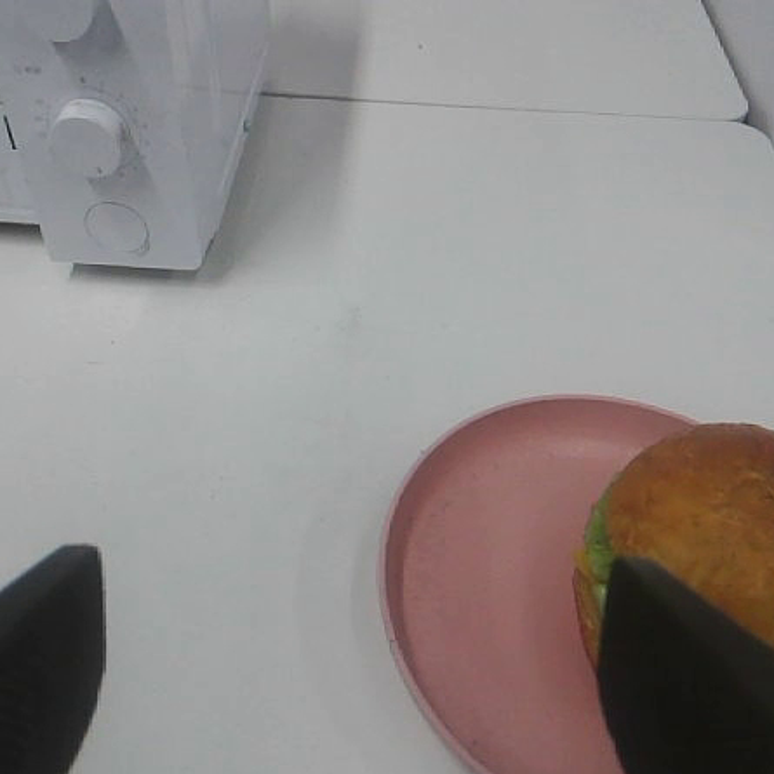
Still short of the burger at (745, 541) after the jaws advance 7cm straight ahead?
yes
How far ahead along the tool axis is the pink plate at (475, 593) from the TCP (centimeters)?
23.2cm
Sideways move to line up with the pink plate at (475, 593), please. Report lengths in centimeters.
right: 5.5cm
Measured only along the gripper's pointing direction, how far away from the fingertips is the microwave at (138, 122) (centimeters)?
36.7cm
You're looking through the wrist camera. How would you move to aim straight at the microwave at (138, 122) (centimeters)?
left: 10.8cm and up: 3.9cm
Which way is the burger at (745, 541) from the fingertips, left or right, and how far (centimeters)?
right: 13.7cm
